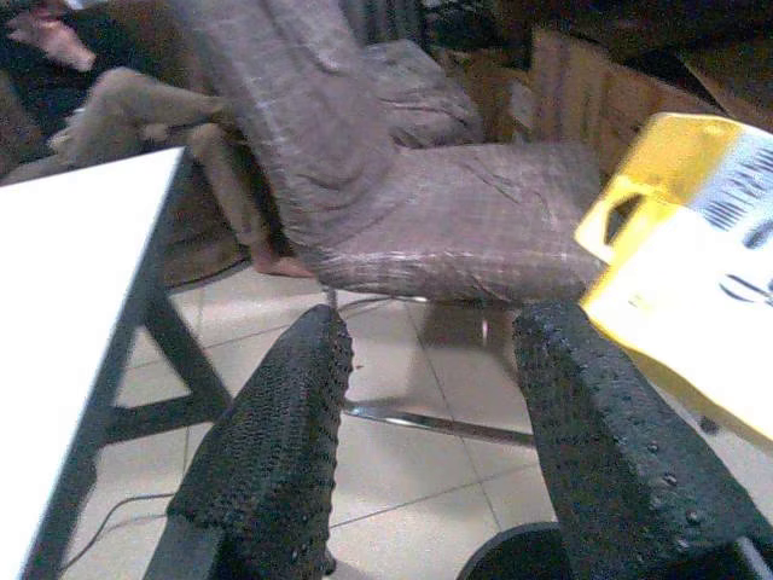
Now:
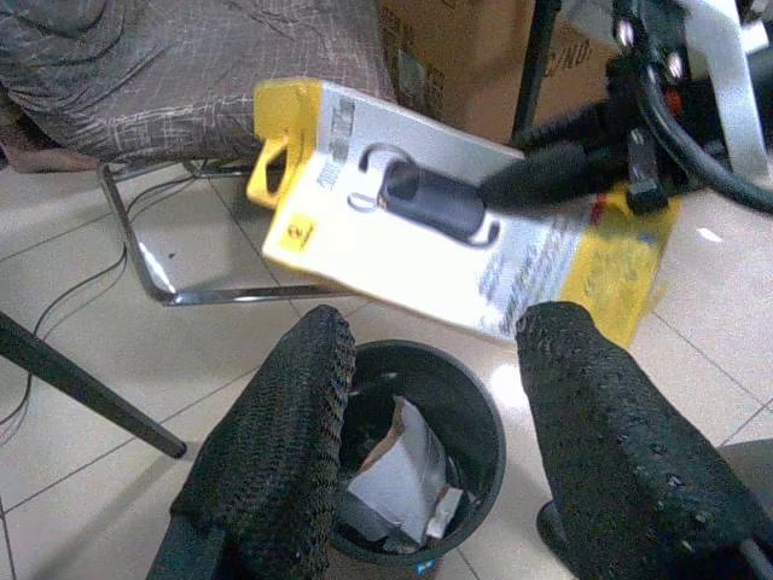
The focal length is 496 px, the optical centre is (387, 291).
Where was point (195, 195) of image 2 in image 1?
[389, 314]
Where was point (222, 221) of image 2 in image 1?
[410, 344]
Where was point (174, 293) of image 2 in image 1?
[354, 403]
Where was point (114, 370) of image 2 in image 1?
hidden
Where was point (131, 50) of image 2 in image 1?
[377, 199]
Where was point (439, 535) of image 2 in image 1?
out of view
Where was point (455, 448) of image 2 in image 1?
out of view
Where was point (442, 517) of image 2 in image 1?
out of view
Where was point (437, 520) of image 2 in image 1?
out of view
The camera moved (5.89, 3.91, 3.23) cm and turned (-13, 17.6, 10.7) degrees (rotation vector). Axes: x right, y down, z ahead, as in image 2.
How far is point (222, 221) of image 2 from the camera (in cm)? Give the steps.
Match in image 1: (410, 344)
Lens distortion: small
With the camera's turn undone = (410, 344) rotated by (13, -17.6, -10.7) degrees = (254, 240)
Shift in x = 254 - 222 = 32 px
Pixels from centre = 254 - 387 = -133 px
Depth = (focal length * move right - pixels from centre * move ahead) / shift = (496 * 5.89 - (-133) * 3.23) / 32 = (2921.44 - (-429.59)) / 32 = 3351.03 / 32 = 104.7 cm
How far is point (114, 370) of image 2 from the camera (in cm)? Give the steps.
Match in image 1: hidden, so can't triangulate
Depth by eye ≈ 88.0 cm
